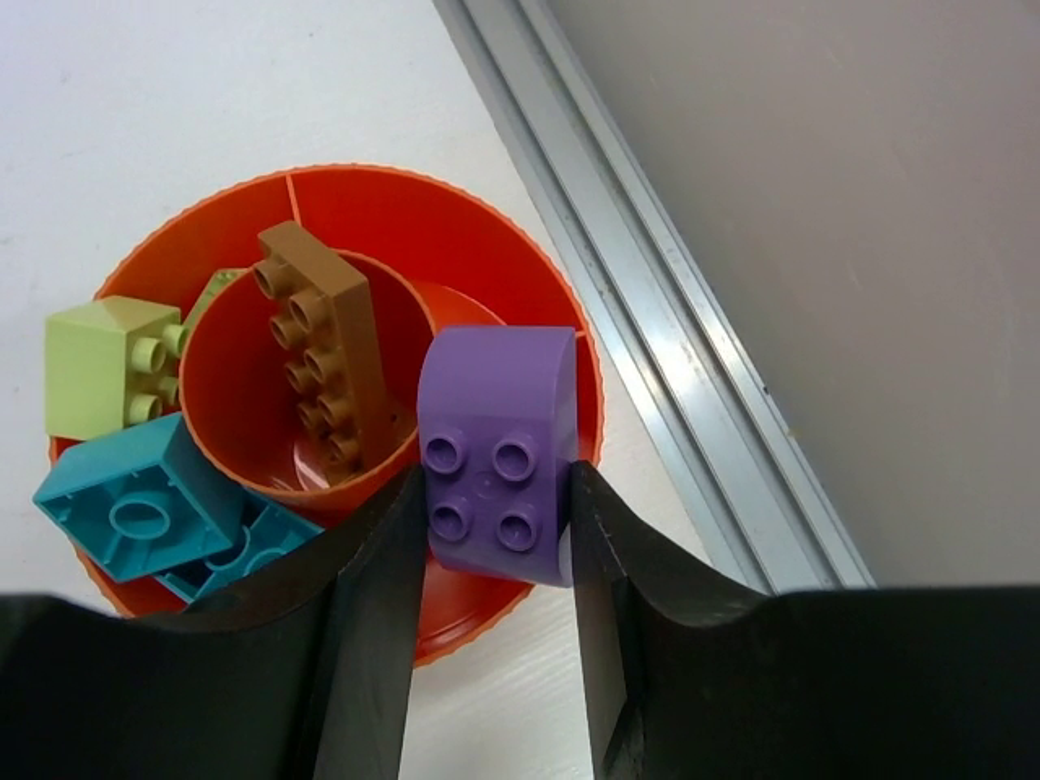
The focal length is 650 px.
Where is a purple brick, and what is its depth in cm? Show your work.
Location: (496, 385)
Endpoints: (497, 327), (497, 576)
Size in the image = 576 - 327 = 249 px
Real size: about 5.5 cm
Distance from the camera = focal length * real size / size in the image = 650 * 5.5 / 249 = 14.4 cm
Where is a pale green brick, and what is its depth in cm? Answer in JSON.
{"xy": [114, 350], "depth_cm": 15.9}
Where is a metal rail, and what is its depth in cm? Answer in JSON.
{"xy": [759, 511], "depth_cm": 28.2}
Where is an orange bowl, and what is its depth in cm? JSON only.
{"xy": [472, 264], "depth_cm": 23.2}
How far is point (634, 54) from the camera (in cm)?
32.9
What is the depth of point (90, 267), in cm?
28.2
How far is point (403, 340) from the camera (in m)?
0.181
